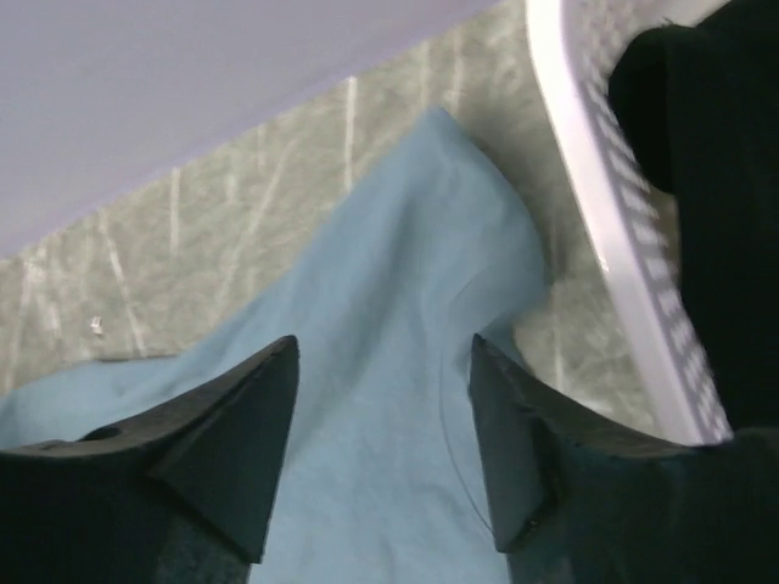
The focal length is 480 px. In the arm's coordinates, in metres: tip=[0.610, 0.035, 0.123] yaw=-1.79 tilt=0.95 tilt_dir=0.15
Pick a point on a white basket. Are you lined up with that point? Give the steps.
White basket: pixel (579, 37)
Where the gripper would land if lowered vertically: (482, 324)
Error right in the picture ≈ 0.056 m
Error up in the picture ≈ 0.094 m
Picture right, in the arm's axes = (cos(yaw), sin(yaw)) = (cos(-1.79), sin(-1.79)) = (-0.217, -0.976)
Picture up, in the arm's axes = (-sin(yaw), cos(yaw)) = (0.976, -0.217)
Move = error right · picture right + error up · picture up = 0.056 · (-0.217, -0.976) + 0.094 · (0.976, -0.217) = (0.080, -0.075) m
Goal = tip + move = (0.610, 0.035) + (0.080, -0.075) = (0.690, -0.040) m
Length of the move = √(0.080² + (-0.075)²) = 0.110 m
Lined up (within 0.02 m)? 0.110 ≥ 0.02, so no
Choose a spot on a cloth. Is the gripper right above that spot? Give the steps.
Cloth: pixel (426, 260)
Where the gripper would land if lowered vertically: (482, 324)
Error right in the picture ≈ -0.030 m
Error up in the picture ≈ 0.032 m
Picture right, in the arm's axes = (cos(yaw), sin(yaw)) = (cos(-1.79), sin(-1.79)) = (-0.217, -0.976)
Picture up, in the arm's axes = (-sin(yaw), cos(yaw)) = (0.976, -0.217)
Move = error right · picture right + error up · picture up = -0.030 · (-0.217, -0.976) + 0.032 · (0.976, -0.217) = (0.038, 0.022) m
Goal = tip + move = (0.610, 0.035) + (0.038, 0.022) = (0.648, 0.057) m
Length of the move = √(0.038² + 0.022²) = 0.044 m
Lined up (within 0.02 m)? 0.044 ≥ 0.02, so no
